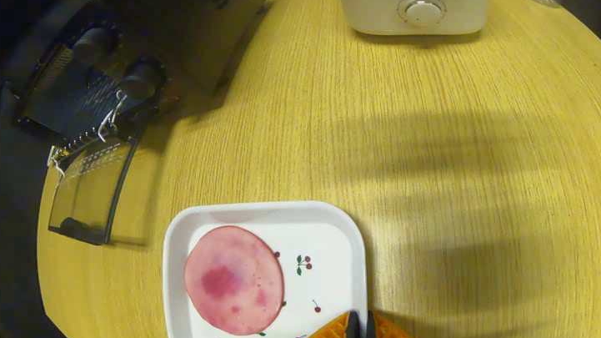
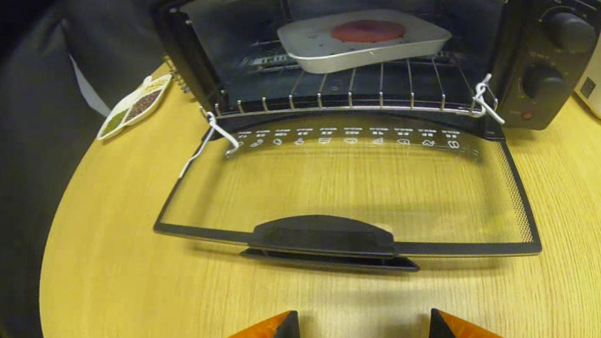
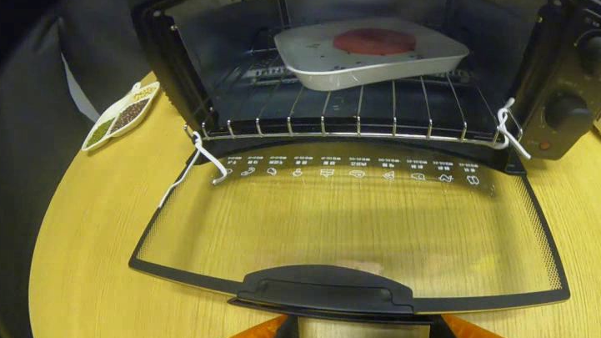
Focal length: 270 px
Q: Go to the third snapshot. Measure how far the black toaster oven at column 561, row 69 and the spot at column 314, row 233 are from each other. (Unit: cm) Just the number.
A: 21.8
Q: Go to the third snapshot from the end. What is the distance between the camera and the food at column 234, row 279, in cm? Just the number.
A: 16.2
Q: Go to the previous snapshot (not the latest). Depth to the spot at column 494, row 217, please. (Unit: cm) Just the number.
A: 15.7
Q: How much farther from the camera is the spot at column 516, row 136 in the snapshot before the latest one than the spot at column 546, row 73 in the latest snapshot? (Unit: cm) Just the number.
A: 9.5
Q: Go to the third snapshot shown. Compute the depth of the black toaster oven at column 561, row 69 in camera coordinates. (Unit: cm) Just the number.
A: 9.8
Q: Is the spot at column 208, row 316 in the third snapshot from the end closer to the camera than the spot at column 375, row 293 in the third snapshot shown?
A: no
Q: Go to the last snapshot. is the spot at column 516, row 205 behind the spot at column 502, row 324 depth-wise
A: yes
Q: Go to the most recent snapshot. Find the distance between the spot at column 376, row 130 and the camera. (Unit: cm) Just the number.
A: 19.3
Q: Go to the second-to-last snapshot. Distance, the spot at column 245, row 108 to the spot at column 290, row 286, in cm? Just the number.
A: 18.3
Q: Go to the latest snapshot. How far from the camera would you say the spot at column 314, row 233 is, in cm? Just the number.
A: 18.1
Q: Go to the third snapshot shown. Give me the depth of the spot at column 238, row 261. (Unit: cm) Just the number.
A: 17.7
